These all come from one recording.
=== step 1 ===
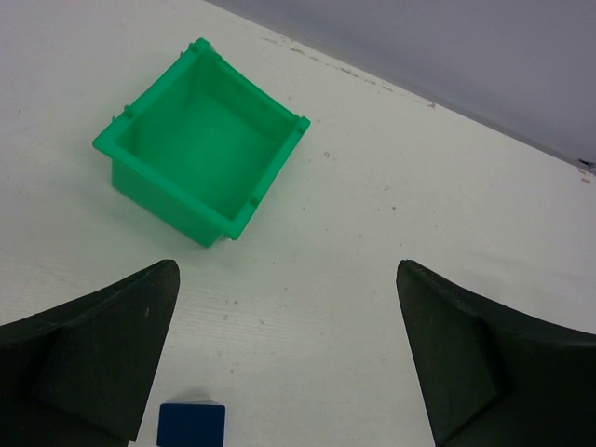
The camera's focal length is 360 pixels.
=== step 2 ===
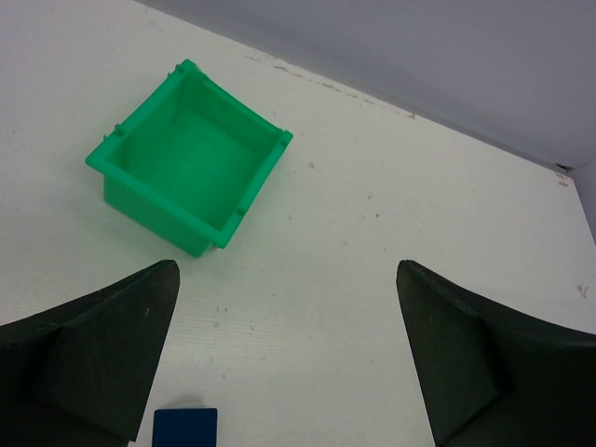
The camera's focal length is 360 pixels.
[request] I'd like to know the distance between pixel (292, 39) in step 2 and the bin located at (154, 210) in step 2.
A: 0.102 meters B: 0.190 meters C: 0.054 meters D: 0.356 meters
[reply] D
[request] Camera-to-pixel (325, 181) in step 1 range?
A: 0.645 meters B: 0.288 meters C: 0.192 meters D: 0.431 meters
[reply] D
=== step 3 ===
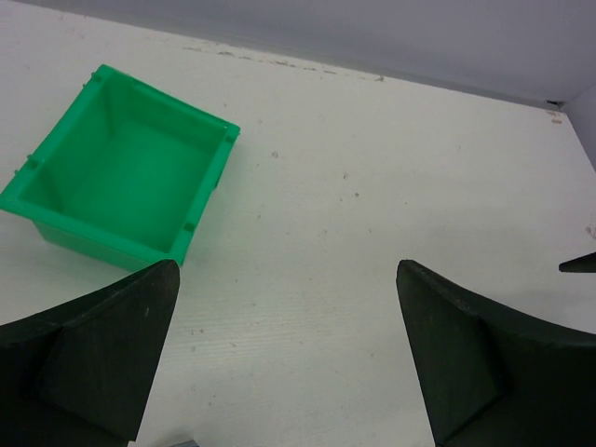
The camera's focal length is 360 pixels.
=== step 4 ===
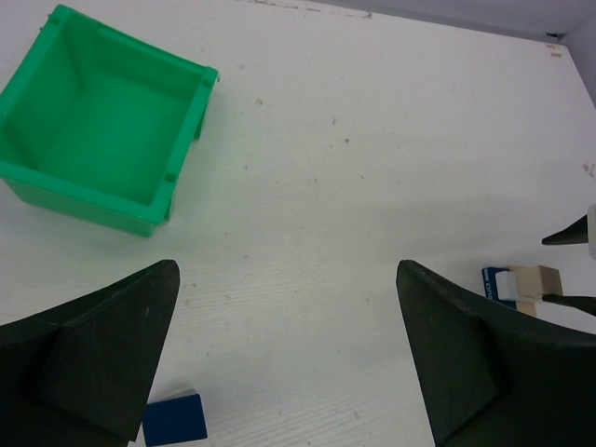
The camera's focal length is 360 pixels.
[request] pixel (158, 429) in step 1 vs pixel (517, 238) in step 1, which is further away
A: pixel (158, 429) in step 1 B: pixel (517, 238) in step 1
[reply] B
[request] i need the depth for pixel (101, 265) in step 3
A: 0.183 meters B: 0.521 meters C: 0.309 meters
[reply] C
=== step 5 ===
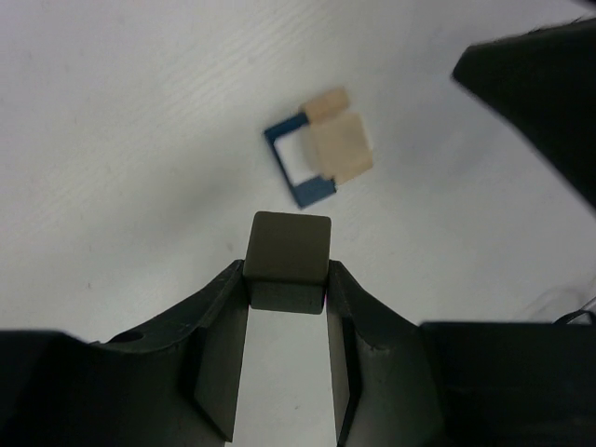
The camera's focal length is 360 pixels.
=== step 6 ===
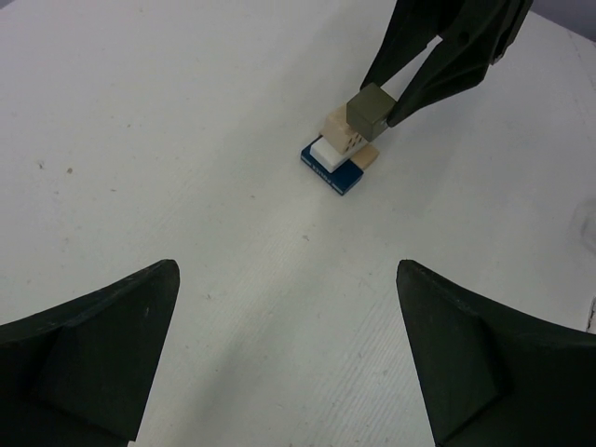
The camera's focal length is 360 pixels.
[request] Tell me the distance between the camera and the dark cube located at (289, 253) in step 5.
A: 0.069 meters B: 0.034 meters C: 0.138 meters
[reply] C
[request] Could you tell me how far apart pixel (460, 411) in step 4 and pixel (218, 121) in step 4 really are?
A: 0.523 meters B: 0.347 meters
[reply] B
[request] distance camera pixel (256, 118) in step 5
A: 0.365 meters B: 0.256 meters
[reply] B
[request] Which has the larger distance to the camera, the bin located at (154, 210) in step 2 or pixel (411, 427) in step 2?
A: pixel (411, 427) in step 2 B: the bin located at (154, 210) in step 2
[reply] A
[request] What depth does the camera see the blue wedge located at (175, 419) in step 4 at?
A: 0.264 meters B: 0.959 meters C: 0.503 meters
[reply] A
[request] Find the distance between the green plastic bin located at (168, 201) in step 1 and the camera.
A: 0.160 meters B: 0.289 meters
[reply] B
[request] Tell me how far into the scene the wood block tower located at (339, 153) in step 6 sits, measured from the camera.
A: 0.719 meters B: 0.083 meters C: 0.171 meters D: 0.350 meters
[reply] D
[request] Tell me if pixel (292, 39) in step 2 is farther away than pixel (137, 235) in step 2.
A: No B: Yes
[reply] B
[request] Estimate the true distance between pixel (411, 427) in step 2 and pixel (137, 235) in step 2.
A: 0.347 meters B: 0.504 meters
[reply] A
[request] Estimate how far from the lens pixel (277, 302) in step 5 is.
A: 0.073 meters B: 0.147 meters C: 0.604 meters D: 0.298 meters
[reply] B
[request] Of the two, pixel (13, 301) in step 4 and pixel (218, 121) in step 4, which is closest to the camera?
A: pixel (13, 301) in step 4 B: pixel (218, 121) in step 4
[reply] A
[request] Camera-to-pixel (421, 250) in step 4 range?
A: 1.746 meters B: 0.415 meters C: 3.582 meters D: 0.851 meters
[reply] B
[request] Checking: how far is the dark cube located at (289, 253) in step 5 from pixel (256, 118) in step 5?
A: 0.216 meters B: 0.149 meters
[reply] B
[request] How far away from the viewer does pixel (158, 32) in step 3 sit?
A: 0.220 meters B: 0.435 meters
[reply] B
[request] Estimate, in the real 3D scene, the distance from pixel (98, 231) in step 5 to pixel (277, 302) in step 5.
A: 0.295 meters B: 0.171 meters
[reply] B
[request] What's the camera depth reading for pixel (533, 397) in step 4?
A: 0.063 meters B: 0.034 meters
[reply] A
